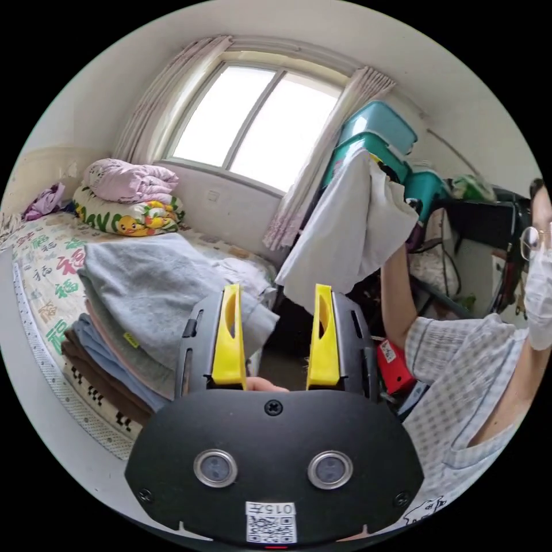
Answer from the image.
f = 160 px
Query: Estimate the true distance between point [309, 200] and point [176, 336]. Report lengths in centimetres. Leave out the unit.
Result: 123.7
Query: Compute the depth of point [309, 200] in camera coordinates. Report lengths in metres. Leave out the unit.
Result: 1.153
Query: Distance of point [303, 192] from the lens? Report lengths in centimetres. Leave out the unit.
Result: 116.5
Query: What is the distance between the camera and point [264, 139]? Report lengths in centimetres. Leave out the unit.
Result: 130.0
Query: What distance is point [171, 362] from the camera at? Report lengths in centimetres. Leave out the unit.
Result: 20.4
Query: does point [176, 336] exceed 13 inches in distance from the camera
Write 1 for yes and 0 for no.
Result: 0
